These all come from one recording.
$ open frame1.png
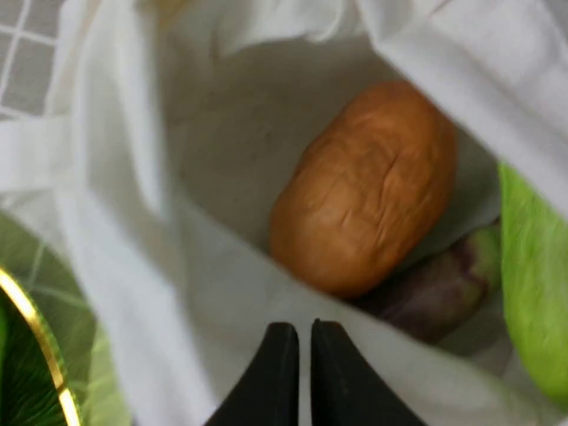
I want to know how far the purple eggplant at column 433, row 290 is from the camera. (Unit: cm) 22.1 cm
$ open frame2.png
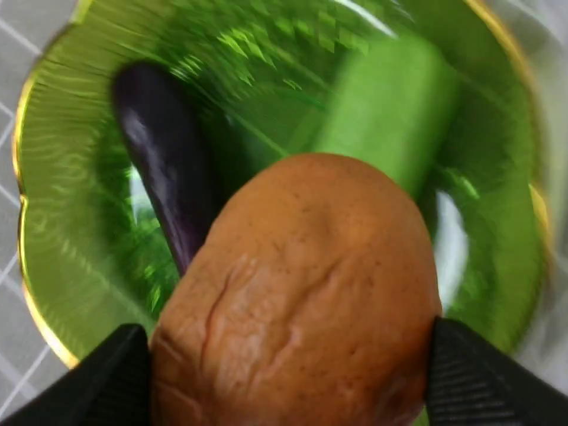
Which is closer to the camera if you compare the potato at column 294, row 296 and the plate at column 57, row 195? the potato
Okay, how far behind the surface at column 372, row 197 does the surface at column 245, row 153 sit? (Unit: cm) 17.9 cm
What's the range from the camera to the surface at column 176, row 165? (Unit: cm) 26.2 cm
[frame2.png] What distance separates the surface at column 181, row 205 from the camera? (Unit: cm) 26.2 cm
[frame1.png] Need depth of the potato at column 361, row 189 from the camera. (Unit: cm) 20.7 cm
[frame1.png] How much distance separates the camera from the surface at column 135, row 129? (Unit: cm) 17.0 cm
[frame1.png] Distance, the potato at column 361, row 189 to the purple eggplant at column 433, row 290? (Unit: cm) 5.4 cm
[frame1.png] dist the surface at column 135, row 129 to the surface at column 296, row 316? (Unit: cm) 8.5 cm
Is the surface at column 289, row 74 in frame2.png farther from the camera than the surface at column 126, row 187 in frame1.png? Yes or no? yes
